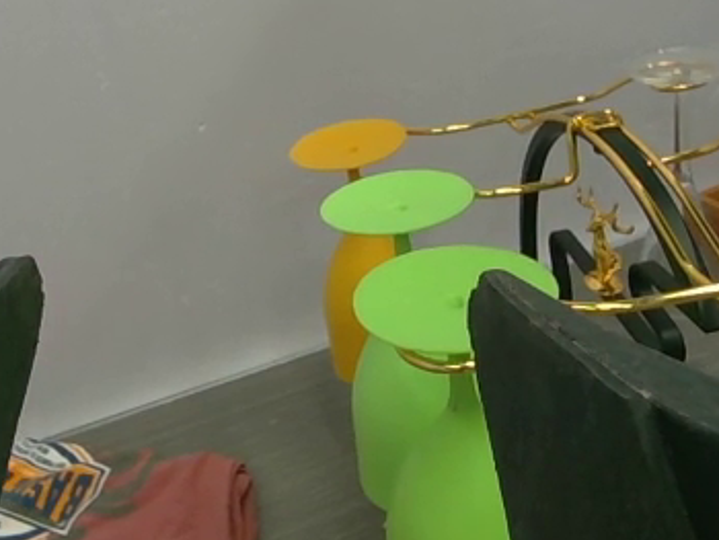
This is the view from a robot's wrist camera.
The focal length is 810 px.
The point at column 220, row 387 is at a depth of 73.3 cm.
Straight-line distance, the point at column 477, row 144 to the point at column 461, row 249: 43.8 cm.
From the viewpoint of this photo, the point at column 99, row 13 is 58.1 cm away.
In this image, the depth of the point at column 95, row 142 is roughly 62.4 cm.
